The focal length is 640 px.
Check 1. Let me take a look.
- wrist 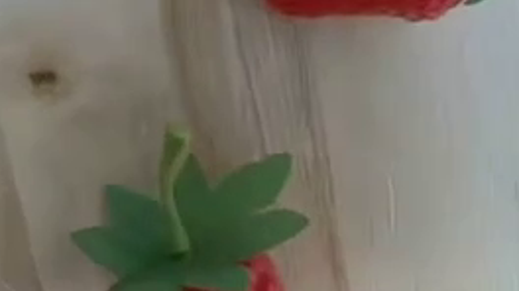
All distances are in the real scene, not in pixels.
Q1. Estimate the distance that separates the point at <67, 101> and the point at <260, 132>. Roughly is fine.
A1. The direct distance between the point at <67, 101> and the point at <260, 132> works out to 4 centimeters.

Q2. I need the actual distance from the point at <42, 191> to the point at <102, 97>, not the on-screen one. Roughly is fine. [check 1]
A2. The direct distance between the point at <42, 191> and the point at <102, 97> works out to 2 centimeters.

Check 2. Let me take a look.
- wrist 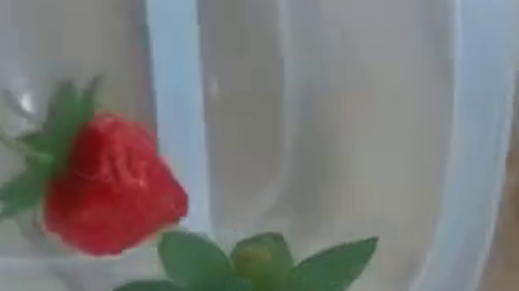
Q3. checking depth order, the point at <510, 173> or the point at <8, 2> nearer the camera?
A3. Of the point at <510, 173> and the point at <8, 2>, nearest the camera position is the point at <8, 2>.

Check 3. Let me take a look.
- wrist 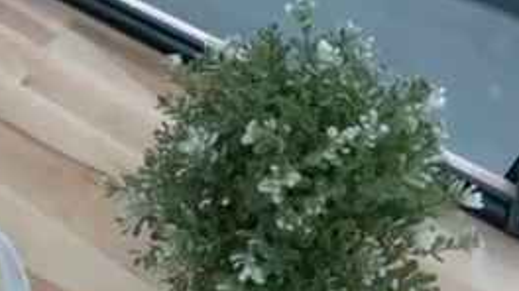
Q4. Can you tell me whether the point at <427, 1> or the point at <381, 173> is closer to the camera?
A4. Of the point at <427, 1> and the point at <381, 173>, the camera is closer to the point at <381, 173>.

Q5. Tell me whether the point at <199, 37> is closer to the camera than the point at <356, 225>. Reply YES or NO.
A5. NO

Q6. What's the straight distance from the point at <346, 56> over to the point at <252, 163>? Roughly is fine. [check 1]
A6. A string stretched from the point at <346, 56> to the point at <252, 163> would measure 3 centimeters.

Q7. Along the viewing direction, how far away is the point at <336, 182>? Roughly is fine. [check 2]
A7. The camera sees the point at <336, 182> at a depth of 18 centimeters.

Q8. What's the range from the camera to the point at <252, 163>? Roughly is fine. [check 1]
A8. Judging by eye, the point at <252, 163> is 12 centimeters from the camera.

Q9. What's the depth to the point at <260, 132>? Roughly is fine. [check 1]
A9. From the lens, the point at <260, 132> is about 12 centimeters away.

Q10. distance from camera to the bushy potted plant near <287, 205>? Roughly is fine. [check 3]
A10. The bushy potted plant near <287, 205> lies at roughly 29 centimeters from the camera.

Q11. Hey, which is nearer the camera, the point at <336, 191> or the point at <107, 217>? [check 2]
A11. Of the point at <336, 191> and the point at <107, 217>, nearest the camera position is the point at <107, 217>.

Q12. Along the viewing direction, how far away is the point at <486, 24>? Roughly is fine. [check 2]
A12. The z-distance from the camera to the point at <486, 24> is 18 centimeters.

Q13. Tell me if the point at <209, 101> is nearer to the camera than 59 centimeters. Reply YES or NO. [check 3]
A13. YES

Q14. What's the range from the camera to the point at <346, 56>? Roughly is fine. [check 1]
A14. The point at <346, 56> has a depth from the camera of 12 centimeters.

